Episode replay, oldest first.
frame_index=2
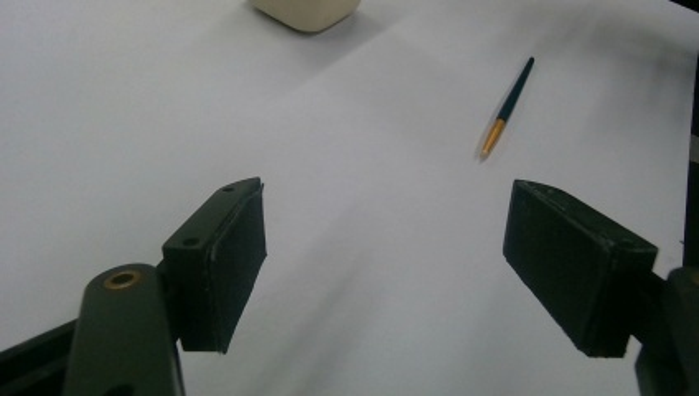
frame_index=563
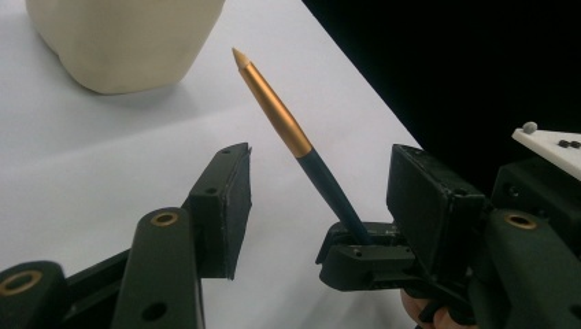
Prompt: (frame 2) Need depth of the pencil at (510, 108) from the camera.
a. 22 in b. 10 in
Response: b

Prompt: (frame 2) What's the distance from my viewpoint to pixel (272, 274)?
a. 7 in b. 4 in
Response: a

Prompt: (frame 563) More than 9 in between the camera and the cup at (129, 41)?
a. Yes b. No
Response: b

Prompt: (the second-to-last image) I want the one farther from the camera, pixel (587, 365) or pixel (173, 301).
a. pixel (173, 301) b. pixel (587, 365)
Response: b

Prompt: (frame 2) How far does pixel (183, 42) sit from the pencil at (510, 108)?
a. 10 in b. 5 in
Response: a

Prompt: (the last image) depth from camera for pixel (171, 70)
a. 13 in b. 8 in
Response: b

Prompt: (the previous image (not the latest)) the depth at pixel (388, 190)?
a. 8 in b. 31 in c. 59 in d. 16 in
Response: a

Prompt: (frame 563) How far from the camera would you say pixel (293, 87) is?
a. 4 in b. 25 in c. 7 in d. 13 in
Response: d

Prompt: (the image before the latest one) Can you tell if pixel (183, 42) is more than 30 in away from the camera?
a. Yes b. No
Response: b

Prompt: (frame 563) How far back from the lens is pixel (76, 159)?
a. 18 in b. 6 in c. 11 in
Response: b

